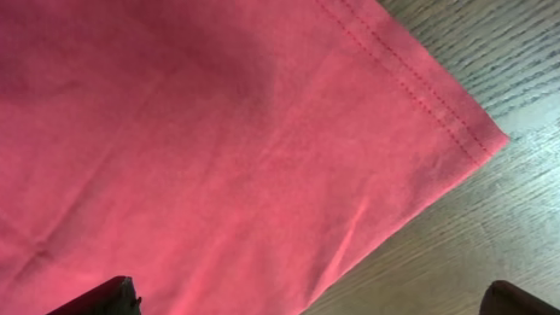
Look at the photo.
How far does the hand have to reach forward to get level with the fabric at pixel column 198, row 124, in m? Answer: 0.075 m
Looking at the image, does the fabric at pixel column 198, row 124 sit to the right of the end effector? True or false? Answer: false
